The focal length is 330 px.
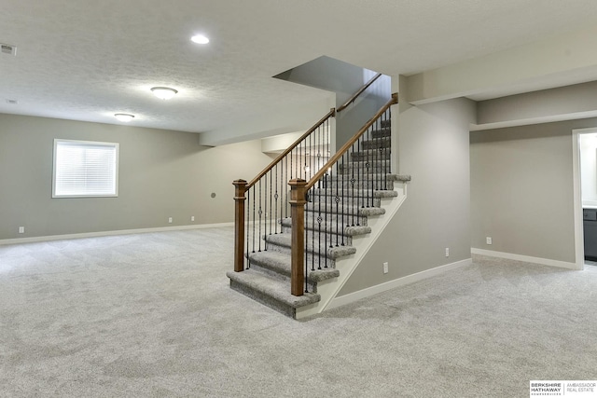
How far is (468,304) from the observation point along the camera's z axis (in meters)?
3.34

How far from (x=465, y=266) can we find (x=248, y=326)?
11.8 ft

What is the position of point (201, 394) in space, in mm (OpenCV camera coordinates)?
(-554, 1113, 1896)

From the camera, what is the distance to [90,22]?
2885 mm

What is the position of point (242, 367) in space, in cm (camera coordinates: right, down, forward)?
(-36, 110, 218)

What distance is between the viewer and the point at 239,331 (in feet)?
8.93

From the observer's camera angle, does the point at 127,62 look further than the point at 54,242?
No

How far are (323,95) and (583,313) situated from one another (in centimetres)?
411

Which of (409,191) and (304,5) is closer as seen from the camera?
(304,5)

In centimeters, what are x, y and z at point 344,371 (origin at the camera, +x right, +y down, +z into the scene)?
(30, 111, 214)

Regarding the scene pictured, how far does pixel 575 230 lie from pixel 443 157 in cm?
220

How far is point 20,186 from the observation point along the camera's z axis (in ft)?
22.2

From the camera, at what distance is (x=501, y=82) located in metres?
3.36

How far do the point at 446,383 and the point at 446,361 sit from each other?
0.27 m

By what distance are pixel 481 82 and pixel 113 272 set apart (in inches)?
200

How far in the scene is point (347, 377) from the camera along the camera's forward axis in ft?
6.77

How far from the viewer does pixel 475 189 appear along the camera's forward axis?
19.3 ft

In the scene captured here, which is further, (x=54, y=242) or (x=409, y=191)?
(x=54, y=242)

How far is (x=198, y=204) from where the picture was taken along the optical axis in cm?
920

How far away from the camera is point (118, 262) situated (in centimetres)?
512

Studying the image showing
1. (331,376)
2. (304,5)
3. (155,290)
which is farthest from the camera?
(155,290)

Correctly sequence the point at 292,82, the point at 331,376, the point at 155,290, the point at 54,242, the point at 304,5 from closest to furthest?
the point at 331,376, the point at 304,5, the point at 155,290, the point at 292,82, the point at 54,242

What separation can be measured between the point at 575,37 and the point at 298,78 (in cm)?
298
